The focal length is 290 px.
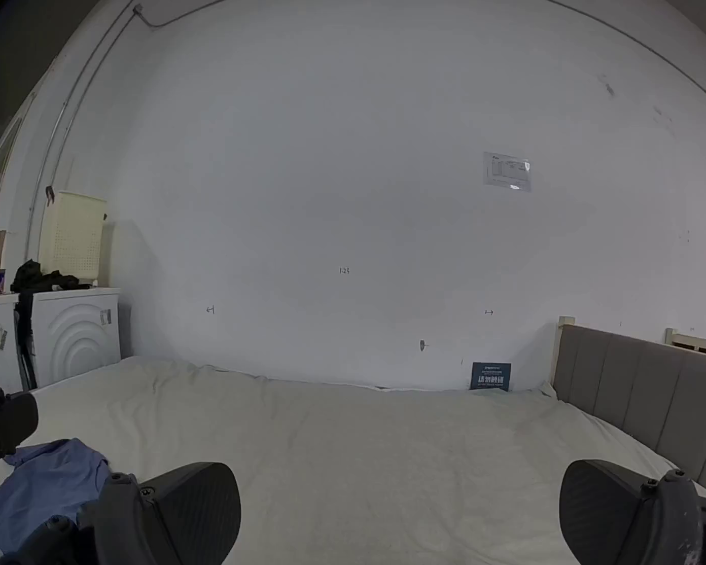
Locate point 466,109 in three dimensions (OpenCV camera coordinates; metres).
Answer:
(0.483, -0.825, 1.128)

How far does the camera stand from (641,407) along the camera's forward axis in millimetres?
414

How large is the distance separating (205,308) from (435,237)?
1080 mm

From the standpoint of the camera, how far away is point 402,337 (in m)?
1.124

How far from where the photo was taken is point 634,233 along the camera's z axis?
970mm

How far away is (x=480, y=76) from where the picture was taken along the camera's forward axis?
3.687 feet

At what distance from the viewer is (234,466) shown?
0.484m

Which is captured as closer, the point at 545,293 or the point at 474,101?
the point at 545,293

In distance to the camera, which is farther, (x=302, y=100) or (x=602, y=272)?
(x=302, y=100)

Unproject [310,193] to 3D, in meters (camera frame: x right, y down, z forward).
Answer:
(-0.188, -0.380, 1.212)

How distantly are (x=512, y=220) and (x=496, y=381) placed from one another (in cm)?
69.6

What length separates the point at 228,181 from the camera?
1281 mm

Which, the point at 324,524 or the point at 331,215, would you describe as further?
the point at 331,215

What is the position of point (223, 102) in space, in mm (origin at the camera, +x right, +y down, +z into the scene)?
(-738, -996, 1319)

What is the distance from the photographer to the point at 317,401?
0.885m

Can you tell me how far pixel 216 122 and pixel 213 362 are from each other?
1.216 metres

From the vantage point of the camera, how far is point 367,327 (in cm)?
114.6

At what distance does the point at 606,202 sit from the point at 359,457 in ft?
5.011

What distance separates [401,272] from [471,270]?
0.285 m

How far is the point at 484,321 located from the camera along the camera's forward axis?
1079 mm

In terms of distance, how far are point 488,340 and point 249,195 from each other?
1.225 m
